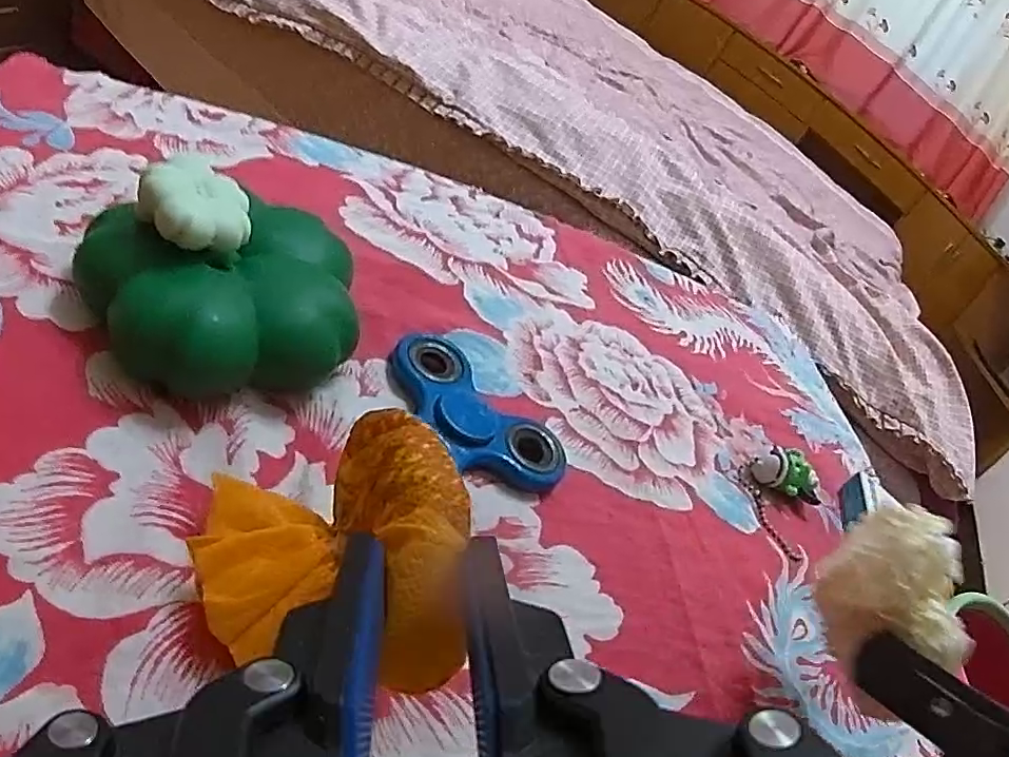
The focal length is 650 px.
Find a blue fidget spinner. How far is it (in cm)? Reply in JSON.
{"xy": [518, 452], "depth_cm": 22.0}
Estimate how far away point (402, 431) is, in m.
0.137
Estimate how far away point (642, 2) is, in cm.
259.9
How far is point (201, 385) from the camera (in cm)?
17.2
